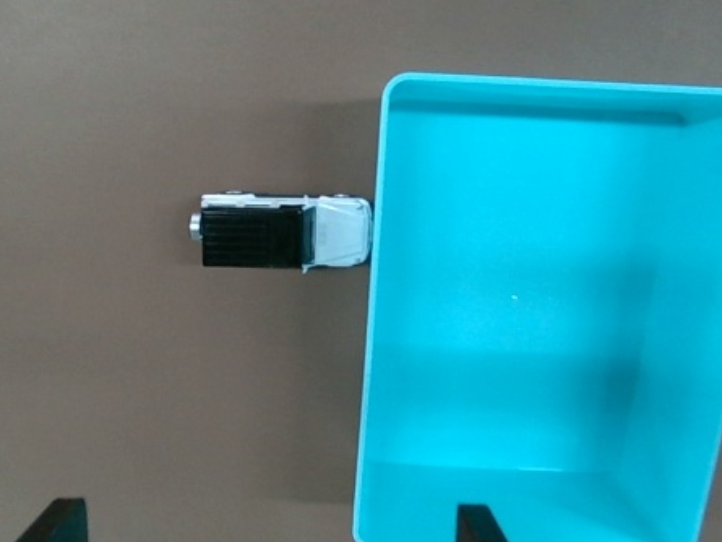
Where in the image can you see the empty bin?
(373, 382)

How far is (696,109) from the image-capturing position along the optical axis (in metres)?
0.439

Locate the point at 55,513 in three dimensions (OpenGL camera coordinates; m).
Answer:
(-0.067, -0.054, -0.132)

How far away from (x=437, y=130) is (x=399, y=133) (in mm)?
27

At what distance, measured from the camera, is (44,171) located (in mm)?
458

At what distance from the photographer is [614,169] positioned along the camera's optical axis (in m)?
0.479

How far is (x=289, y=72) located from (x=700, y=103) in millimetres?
271

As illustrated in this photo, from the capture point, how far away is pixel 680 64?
46.4 centimetres

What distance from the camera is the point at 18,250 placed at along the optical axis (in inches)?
18.54

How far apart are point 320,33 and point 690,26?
26.0 cm

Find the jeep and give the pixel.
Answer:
[281, 232]

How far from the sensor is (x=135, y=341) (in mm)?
494

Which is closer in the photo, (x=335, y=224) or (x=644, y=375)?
(x=335, y=224)

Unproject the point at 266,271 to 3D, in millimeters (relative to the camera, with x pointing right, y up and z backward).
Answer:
(-74, -1, -487)

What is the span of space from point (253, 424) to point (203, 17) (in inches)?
12.50

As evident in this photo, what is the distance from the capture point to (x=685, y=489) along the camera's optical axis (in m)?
0.453

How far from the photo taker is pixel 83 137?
454 mm

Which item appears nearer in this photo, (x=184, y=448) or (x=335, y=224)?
(x=335, y=224)

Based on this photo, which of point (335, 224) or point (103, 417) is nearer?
point (335, 224)
